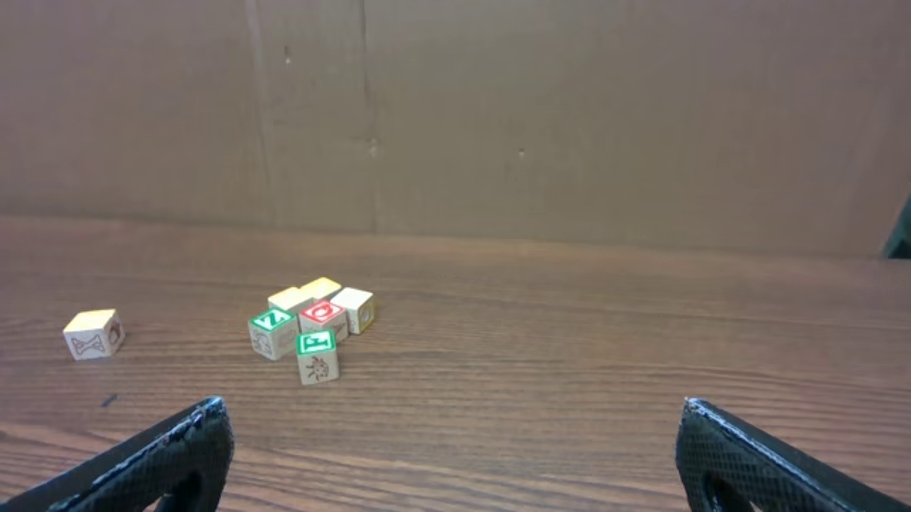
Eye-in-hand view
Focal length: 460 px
Q: Is the block at (x=93, y=332) at a distance of less than 20 cm from the tips of the gripper fingers? Answer in JSON.
A: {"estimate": false}
